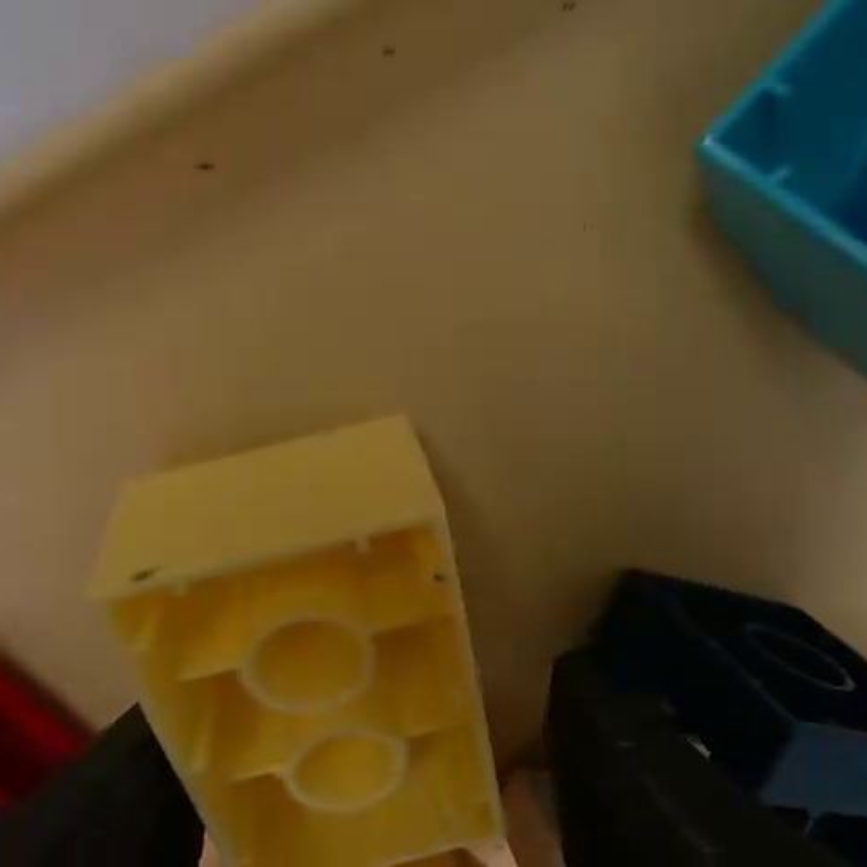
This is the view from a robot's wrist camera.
Query: Say how far the tool tip is from the yellow block at [275, 506]. Roughly is fine.
Result: 4 cm
